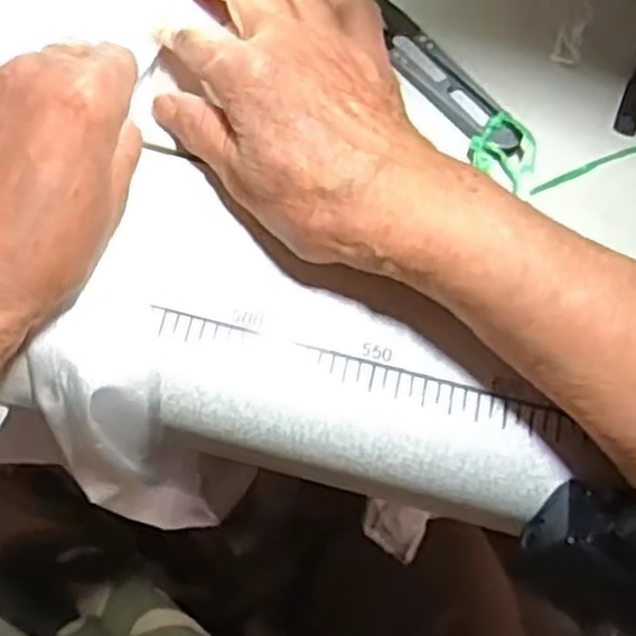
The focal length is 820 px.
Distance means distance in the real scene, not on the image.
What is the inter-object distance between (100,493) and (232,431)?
0.068m

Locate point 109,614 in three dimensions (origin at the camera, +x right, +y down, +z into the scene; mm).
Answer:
(-115, 162, 455)

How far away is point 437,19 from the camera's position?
1.220 feet

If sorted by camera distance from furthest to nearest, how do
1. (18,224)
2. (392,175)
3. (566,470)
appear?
(566,470) → (392,175) → (18,224)

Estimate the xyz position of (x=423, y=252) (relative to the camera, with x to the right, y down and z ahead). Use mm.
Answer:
(35, -22, 275)

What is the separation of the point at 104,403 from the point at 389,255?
0.115m

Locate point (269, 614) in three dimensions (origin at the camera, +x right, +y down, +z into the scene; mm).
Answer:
(-36, 207, 595)

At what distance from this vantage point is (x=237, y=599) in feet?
1.983

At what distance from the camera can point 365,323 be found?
1.034ft

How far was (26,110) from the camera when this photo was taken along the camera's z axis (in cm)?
25.2

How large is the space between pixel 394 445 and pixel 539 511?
2.20 inches

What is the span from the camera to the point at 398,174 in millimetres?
279

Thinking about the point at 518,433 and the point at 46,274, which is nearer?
the point at 46,274

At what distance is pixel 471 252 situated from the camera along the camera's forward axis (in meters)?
0.270

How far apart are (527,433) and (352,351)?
2.74 inches

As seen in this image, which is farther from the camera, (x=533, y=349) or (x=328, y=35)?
(x=328, y=35)

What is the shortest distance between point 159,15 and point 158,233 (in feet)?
0.344

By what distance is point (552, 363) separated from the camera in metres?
0.274

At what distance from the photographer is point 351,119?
28.9cm

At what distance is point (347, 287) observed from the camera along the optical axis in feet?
1.043

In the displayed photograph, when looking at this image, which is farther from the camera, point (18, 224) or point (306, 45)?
point (306, 45)

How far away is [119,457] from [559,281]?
0.174 m

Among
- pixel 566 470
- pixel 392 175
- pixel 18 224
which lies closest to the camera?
pixel 18 224
